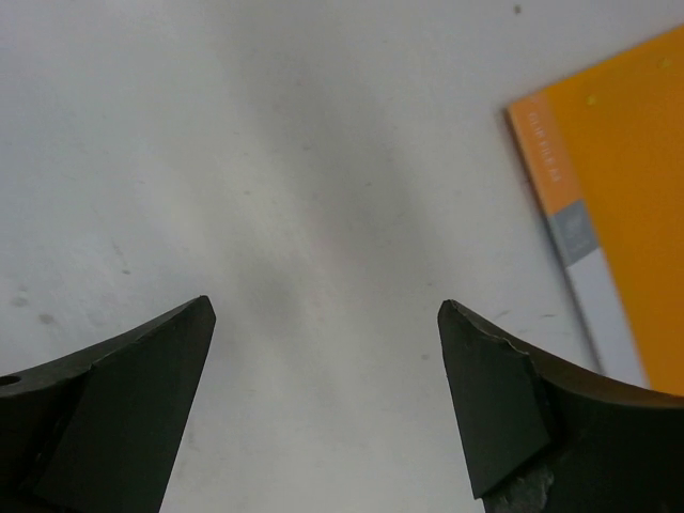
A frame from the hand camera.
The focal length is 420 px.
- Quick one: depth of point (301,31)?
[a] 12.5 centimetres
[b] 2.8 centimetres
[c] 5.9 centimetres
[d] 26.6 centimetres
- [d]
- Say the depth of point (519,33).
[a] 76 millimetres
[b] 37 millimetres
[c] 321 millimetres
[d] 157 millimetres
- [c]
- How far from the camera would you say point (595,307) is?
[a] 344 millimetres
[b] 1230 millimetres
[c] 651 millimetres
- [a]
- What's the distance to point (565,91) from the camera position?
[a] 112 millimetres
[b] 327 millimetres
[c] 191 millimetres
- [b]
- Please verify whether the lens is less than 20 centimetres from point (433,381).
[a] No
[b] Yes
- [a]
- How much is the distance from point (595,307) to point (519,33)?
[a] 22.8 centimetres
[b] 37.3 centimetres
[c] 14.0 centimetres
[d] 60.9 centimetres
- [a]
